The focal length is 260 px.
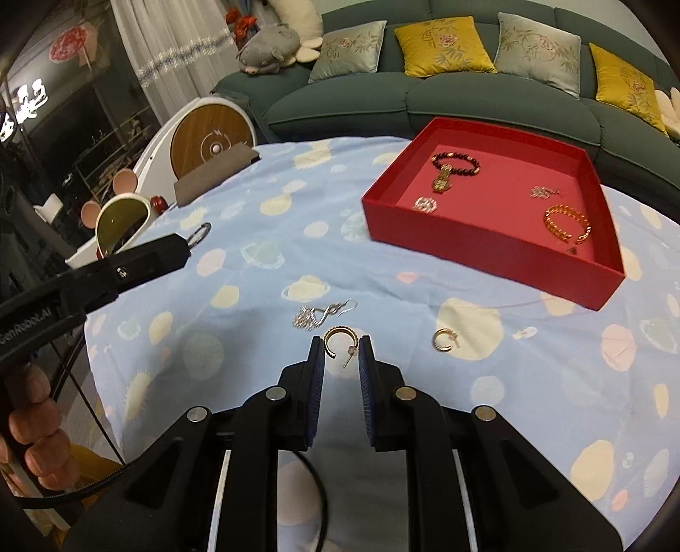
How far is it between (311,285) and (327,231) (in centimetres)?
7.5

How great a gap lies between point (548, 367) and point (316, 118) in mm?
1124

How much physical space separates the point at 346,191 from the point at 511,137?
0.258 metres

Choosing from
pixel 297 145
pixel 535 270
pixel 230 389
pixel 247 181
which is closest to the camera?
pixel 535 270

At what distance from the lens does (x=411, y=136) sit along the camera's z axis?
0.871 metres

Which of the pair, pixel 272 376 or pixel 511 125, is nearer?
pixel 272 376

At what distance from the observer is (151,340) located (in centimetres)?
24.8

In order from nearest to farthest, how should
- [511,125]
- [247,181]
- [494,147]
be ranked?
[494,147] < [247,181] < [511,125]

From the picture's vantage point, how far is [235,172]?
1.594 ft

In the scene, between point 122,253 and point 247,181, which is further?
point 247,181

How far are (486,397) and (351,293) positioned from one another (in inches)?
5.46

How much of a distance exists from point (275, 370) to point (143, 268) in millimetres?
132

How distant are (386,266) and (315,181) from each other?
201 millimetres

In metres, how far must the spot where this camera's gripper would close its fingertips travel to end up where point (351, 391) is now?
0.061

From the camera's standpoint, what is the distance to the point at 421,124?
2.566 feet

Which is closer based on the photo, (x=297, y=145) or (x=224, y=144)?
(x=297, y=145)

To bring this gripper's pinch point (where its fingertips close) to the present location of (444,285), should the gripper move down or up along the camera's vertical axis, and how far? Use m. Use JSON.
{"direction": "up", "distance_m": 0.028}

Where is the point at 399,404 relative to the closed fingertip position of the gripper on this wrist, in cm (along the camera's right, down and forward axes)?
(1.7, 0.2, -5.9)

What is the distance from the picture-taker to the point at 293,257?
274mm

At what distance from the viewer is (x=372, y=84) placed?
845 mm

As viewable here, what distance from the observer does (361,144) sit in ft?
1.344

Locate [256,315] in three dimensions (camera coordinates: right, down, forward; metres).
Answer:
(-0.078, 0.037, 0.235)

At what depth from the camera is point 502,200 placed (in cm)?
25.1

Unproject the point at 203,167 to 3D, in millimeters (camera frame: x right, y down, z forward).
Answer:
(-332, -263, 536)

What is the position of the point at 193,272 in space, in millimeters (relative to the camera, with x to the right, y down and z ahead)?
(-193, -4, 307)

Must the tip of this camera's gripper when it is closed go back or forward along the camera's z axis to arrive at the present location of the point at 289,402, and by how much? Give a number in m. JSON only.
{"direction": "back", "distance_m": 0.056}

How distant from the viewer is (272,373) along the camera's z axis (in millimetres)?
194
